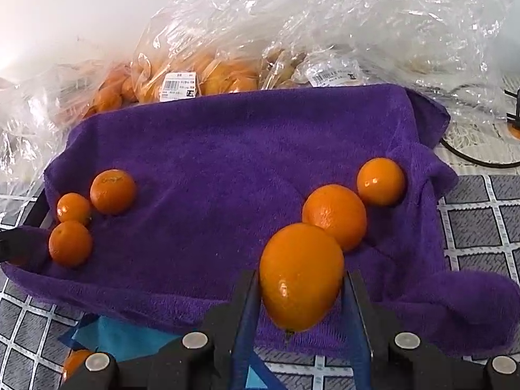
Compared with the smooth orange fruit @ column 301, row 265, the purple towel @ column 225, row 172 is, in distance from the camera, farther.
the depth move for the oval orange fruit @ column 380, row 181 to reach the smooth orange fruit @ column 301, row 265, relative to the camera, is closer
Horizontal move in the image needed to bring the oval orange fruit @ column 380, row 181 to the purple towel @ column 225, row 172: left.
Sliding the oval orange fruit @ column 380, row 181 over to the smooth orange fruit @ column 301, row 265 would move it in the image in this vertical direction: down.
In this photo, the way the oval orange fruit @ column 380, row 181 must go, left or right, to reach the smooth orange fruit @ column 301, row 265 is left.
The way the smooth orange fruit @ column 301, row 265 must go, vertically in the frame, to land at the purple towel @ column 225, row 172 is up.
